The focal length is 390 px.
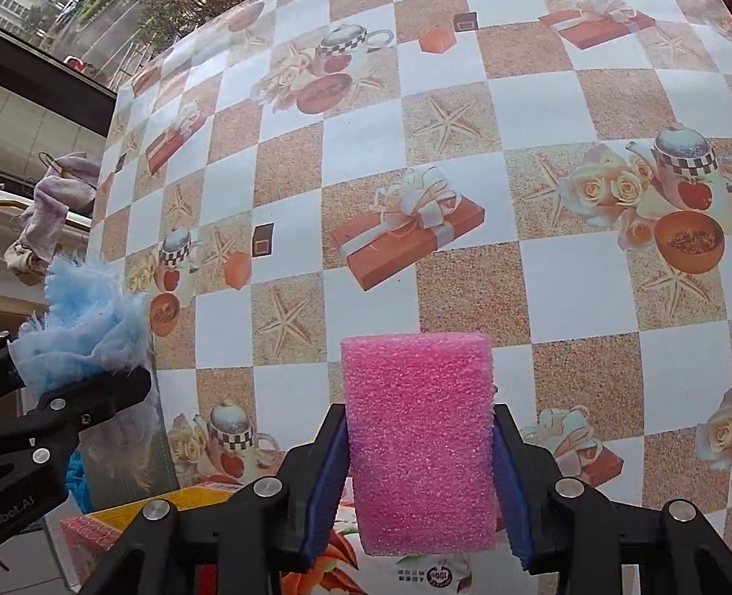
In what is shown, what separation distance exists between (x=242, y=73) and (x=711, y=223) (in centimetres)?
43.2

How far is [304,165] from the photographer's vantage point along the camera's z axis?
28.7 cm

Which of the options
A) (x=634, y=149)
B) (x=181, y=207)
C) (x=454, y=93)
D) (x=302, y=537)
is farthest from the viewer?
(x=181, y=207)

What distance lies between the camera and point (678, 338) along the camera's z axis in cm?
16.8

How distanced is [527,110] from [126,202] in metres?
0.429

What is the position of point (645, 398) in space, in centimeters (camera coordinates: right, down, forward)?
(15.7, 5.7, 17.1)

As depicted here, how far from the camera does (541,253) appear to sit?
0.210m

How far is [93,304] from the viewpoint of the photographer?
0.422 ft

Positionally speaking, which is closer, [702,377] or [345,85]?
[702,377]

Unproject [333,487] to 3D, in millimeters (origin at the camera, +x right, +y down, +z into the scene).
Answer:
(-9, 47, 87)

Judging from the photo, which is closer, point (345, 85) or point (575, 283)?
point (575, 283)

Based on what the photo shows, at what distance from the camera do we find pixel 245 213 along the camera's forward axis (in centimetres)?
30.4

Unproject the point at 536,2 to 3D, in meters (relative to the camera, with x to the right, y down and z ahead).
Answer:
(0.131, -0.253, 0.230)

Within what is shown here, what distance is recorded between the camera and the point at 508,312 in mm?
212

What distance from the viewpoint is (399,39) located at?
0.274 meters

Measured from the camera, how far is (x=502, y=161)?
0.226 meters

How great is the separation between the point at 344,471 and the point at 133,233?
0.395m

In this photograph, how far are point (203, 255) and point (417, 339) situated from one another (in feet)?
0.875

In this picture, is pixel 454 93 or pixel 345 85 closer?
pixel 454 93

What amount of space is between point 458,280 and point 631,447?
0.147 meters

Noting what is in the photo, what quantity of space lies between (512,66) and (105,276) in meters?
0.284

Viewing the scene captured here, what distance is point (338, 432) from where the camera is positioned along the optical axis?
0.101 metres

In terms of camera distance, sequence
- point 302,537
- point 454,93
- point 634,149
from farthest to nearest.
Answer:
1. point 454,93
2. point 634,149
3. point 302,537
